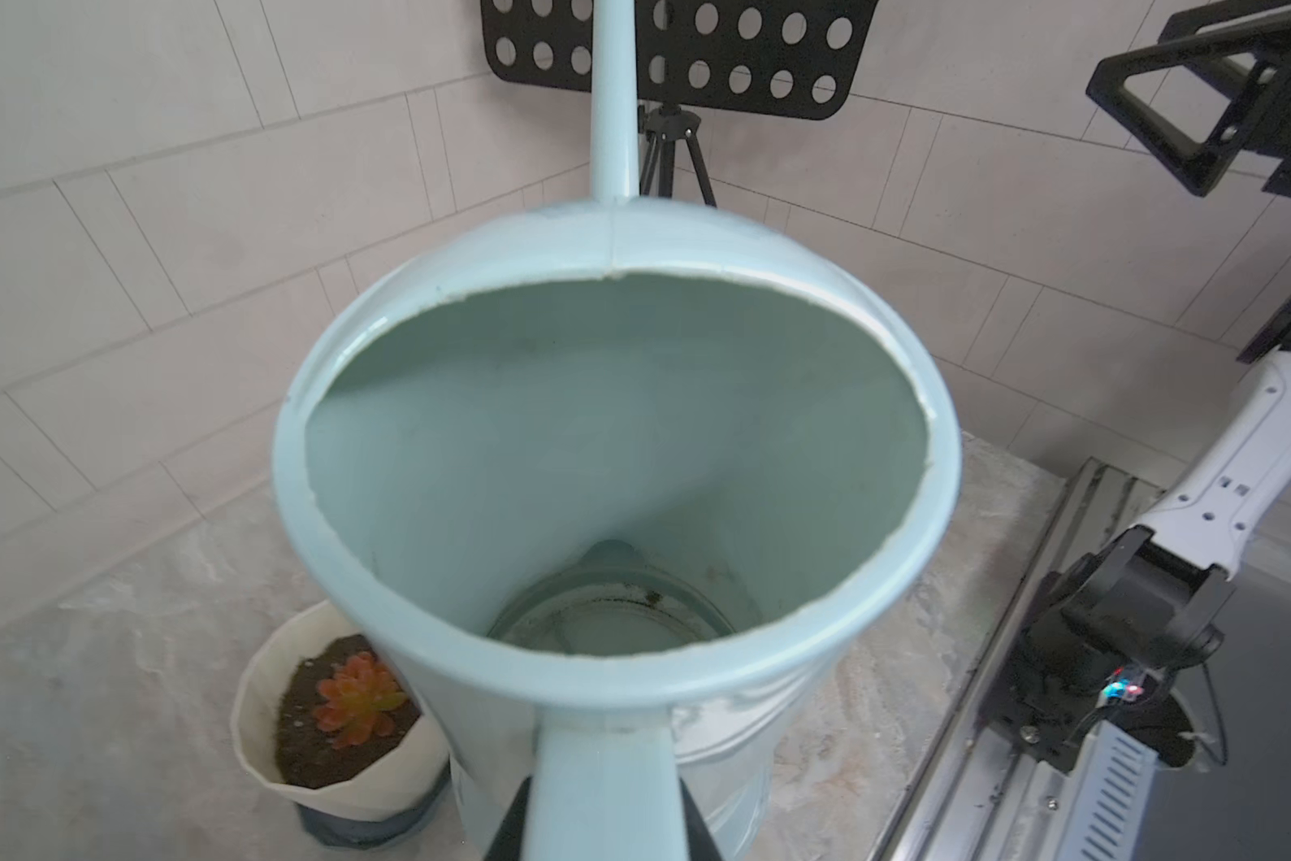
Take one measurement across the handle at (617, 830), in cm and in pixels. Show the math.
Actual size ≈ 1.6 cm
Edge pixels: (524, 830), (685, 830)
Size in pixels = 685 − 524 = 161 px
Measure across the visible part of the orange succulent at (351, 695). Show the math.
Actual size ≈ 6.0 cm
Edge pixels: (334, 668), (378, 736)
Size in pixels = √((378 − 334)² + (736 − 668)²) = 81 px
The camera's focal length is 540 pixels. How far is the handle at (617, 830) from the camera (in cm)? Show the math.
Distance = focal length × actual size / size in pixels = 540 × 1.6 / 161 = 5.4 cm
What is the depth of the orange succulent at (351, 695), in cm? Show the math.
Distance = focal length × actual size / size in pixels = 540 × 6.0 / 81 = 40.0 cm
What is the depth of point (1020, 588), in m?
0.555
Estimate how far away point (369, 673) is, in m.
0.401
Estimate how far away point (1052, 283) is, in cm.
66.1
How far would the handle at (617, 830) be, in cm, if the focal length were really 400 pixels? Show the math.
Distance = focal length × actual size / size in pixels = 400 × 1.6 / 161 = 4.0 cm
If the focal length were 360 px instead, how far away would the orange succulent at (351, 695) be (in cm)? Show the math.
Distance = focal length × actual size / size in pixels = 360 × 6.0 / 81 = 26.7 cm
